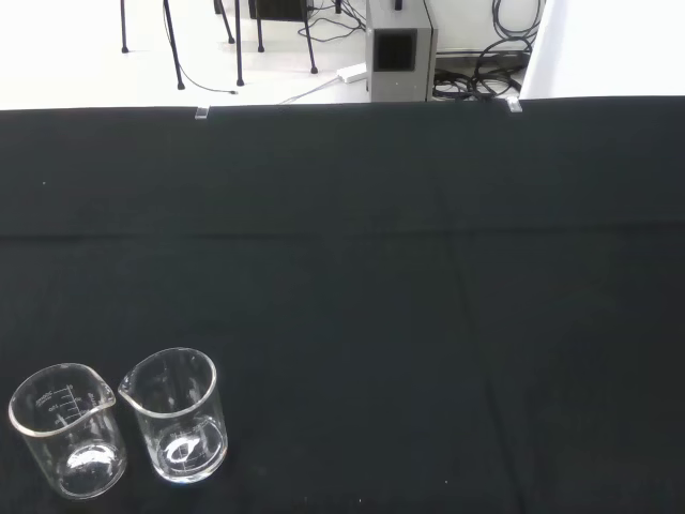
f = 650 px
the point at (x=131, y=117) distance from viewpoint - 101 centimeters
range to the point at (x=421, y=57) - 227 centimeters
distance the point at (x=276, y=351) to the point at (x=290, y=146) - 39 centimeters
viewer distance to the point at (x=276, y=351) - 65 centimeters
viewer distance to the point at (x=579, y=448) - 57 centimeters
